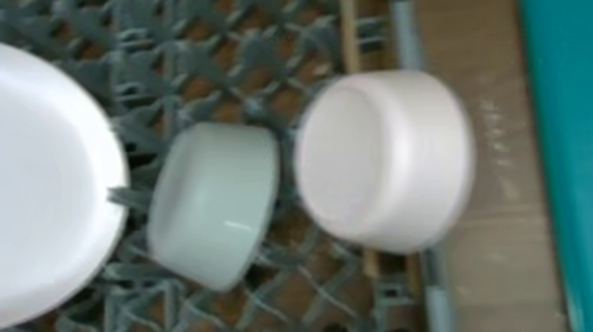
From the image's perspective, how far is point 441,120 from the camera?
29.2cm

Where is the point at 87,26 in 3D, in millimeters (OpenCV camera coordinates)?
(-181, -123, 494)

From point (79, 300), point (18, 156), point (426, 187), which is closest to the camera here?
point (426, 187)

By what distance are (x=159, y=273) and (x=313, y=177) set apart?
0.597 ft

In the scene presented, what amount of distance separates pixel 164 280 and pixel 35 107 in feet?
0.53

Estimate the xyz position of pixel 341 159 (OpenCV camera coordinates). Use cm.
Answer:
(2.7, -0.4, 31.4)

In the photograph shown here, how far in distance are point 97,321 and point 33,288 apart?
94mm

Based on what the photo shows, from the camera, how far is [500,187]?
1.325 ft

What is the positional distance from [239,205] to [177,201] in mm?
40

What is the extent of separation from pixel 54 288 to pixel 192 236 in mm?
109

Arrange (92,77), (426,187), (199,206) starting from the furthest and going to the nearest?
(92,77)
(199,206)
(426,187)

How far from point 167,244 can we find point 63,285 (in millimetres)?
85

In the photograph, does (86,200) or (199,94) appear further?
(199,94)

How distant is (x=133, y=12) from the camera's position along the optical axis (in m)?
0.49

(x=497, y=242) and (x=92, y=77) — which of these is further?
(x=92, y=77)

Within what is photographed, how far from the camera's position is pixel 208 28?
49.2cm

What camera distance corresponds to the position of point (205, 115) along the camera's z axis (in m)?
0.47

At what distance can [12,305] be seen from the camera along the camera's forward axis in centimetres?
36.2

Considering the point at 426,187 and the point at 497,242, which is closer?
the point at 426,187

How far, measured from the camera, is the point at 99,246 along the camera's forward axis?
0.39 meters

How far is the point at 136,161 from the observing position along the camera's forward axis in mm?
475

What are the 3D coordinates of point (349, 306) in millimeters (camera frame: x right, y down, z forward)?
(42, 108, 409)

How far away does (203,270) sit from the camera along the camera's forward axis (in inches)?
13.61
